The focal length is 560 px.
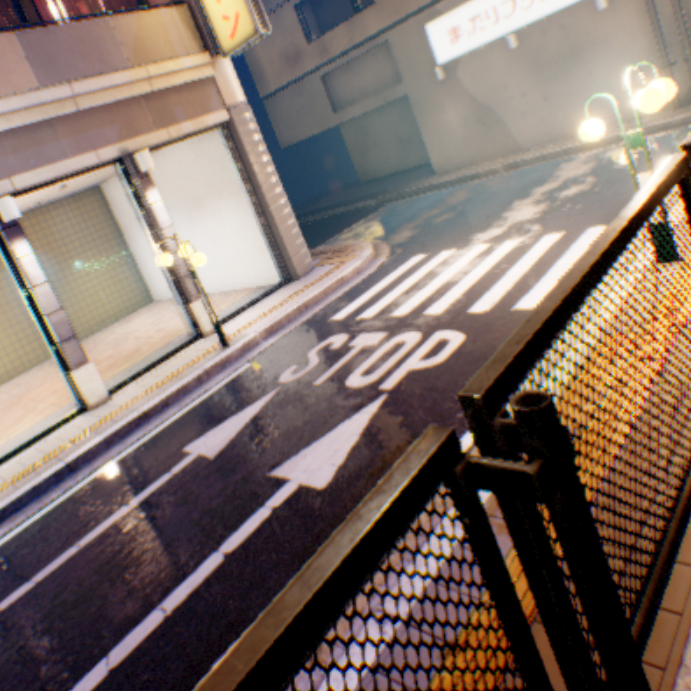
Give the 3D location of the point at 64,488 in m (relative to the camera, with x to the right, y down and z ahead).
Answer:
(-4.15, 2.05, 8.15)

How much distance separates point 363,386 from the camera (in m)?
7.71

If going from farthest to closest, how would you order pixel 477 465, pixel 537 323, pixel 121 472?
pixel 121 472
pixel 537 323
pixel 477 465

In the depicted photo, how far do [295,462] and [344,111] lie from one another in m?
19.5

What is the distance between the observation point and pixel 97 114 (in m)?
10.2

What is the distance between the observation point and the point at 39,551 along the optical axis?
22.3 ft

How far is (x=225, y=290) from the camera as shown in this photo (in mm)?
16135

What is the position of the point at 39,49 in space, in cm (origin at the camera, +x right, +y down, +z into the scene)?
(-568, -548, 920)

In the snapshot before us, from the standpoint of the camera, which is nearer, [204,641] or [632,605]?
[632,605]

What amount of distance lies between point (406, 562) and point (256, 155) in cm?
1075

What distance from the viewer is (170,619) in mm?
4993

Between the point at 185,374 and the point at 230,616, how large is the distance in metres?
6.11

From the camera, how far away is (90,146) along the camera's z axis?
1014cm

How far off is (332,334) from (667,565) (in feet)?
26.1

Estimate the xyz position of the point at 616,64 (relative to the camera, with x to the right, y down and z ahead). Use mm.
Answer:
(7799, -8251, 16310)

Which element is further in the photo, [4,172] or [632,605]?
[4,172]

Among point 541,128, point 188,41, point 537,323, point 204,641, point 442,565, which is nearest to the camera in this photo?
point 537,323

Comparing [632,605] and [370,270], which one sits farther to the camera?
[370,270]

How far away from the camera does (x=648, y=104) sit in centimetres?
618

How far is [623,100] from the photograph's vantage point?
1674 centimetres

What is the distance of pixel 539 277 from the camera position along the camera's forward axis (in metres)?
8.96

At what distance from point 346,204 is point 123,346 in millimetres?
12772

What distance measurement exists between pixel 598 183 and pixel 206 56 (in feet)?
30.3
